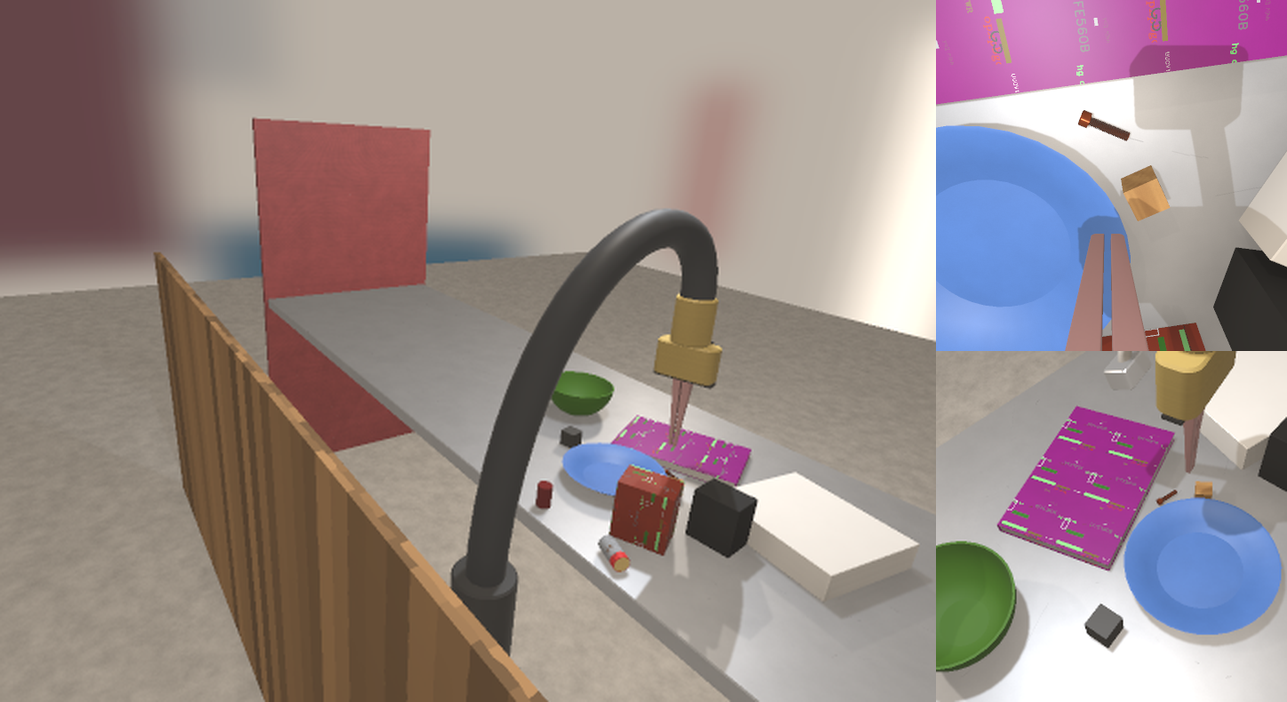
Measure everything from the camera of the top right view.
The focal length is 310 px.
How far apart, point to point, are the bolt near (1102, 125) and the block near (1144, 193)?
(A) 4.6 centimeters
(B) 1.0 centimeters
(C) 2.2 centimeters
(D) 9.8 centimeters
(A) 4.6 centimeters
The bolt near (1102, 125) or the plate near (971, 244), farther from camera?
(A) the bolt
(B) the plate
(B) the plate
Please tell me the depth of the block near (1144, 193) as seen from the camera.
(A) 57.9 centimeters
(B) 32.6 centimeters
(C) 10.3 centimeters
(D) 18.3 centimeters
(D) 18.3 centimeters
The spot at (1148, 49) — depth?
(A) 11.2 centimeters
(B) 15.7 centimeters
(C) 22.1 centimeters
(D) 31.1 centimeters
(B) 15.7 centimeters
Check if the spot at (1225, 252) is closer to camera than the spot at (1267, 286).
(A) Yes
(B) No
(B) No
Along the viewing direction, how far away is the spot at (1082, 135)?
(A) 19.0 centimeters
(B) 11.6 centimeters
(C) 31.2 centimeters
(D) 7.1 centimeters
(A) 19.0 centimeters
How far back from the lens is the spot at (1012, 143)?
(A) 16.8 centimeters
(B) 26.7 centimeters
(A) 16.8 centimeters
